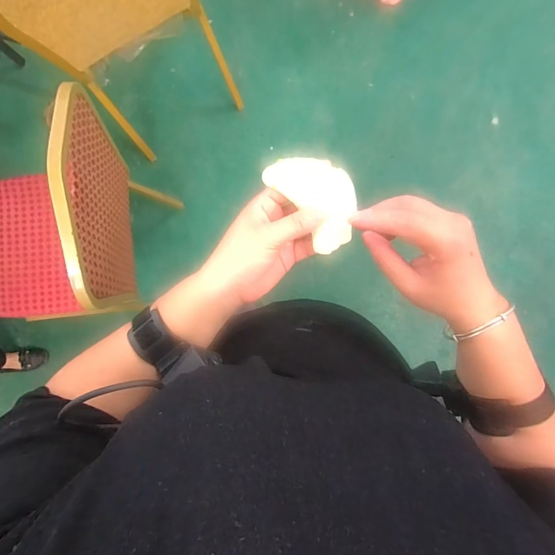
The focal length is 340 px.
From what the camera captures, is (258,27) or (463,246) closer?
(463,246)

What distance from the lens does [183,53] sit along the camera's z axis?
1.43 metres

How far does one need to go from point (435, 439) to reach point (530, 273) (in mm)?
1251

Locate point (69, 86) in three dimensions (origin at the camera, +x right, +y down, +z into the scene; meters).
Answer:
(-0.348, -0.320, 0.562)

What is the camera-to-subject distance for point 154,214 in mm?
1373

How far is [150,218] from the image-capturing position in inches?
53.94

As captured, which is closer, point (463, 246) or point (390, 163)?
point (463, 246)

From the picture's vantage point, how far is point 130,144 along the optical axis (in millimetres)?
1392

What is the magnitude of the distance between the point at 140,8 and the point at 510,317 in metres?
1.01

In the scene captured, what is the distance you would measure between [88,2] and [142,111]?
71.2cm

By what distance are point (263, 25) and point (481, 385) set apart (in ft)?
5.17

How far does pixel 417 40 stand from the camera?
1322mm

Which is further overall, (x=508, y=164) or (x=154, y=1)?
(x=508, y=164)

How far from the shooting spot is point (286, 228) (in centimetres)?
28.2

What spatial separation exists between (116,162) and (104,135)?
8.5 cm

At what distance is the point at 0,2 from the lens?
609mm

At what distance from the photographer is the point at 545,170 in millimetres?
1256

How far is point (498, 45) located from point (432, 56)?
248 millimetres

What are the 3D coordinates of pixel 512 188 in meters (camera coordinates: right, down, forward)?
(0.897, -0.341, 1.280)

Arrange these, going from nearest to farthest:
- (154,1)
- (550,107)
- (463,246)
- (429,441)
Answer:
(463,246) < (429,441) < (154,1) < (550,107)

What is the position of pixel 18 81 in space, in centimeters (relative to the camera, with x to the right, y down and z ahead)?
(-110.9, -84.1, 143.7)

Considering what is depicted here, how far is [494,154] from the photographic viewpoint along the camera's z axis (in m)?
1.29

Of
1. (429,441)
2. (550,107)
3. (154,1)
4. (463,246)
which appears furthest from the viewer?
(550,107)
